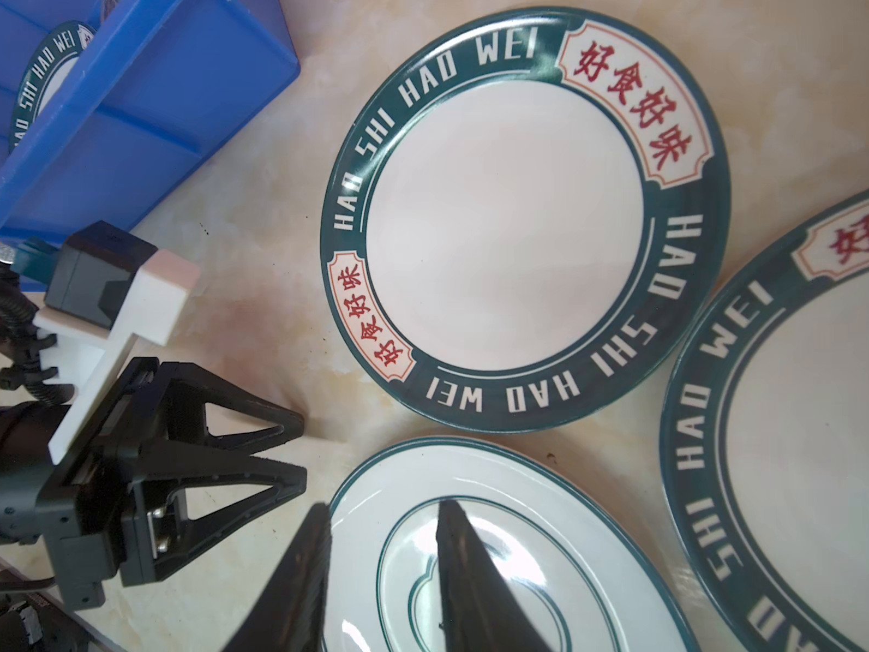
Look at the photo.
- Check the distance from my fingertips to the lettered plate located at column 527, row 208.
1) 54.4 centimeters 2) 14.4 centimeters 3) 105.8 centimeters 4) 27.9 centimeters
- 2
- How far do the fingertips need to slide left or right to match up with the round white plate located at column 589, row 590?
1) left: 9.2 centimeters 2) right: 9.2 centimeters
- 2
- Is the target, the blue bin located at column 182, row 66, left or right of where the fingers are?
1) left 2) right
- 1
- Self-check: in my camera frame, up or down to aim at the round white plate located at column 589, row 590?
1) up 2) down
- 2
- up or down, end-effector frame, gripper line to the blue bin located at column 182, row 66, how far
1) up: 11.0 centimeters 2) down: 11.0 centimeters
- 1
